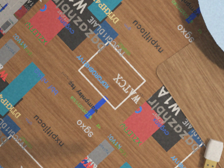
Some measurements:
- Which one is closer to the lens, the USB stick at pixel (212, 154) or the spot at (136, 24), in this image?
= USB stick at pixel (212, 154)
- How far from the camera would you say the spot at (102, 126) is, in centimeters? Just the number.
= 22.8
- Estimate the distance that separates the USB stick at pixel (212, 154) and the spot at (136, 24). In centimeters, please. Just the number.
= 16.1
